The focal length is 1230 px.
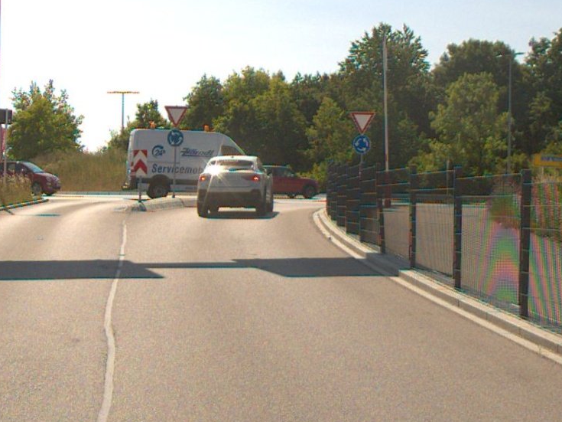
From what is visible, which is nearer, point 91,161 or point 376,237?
point 376,237

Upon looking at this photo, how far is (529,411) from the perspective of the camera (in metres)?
7.95

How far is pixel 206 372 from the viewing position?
9204 mm

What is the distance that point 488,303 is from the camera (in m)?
13.0

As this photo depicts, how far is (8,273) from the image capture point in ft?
54.9

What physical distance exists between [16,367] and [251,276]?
288 inches

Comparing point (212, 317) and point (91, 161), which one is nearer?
point (212, 317)

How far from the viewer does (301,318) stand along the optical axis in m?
12.4

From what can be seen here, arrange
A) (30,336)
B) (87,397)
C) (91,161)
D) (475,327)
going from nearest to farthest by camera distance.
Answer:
(87,397) → (30,336) → (475,327) → (91,161)

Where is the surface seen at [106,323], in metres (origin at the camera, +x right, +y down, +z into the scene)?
(-1.67, 1.03, 11.82)

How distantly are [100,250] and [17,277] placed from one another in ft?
14.7

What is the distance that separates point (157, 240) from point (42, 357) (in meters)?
13.4

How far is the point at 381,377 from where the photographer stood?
906 cm

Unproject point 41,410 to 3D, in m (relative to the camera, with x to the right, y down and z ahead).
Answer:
(-1.48, 1.18, 7.58)

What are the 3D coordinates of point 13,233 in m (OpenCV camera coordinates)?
(-5.43, 0.46, 24.77)

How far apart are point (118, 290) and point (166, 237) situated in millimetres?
9174

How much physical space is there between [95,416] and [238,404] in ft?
3.17

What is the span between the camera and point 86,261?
18809 millimetres

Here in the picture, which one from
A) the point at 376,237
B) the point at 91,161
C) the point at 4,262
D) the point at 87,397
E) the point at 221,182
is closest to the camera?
the point at 87,397

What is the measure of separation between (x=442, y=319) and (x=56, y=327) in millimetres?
3733

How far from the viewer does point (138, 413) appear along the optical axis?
7599 millimetres

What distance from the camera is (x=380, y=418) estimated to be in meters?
7.80

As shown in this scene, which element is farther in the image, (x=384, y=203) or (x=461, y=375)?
(x=384, y=203)
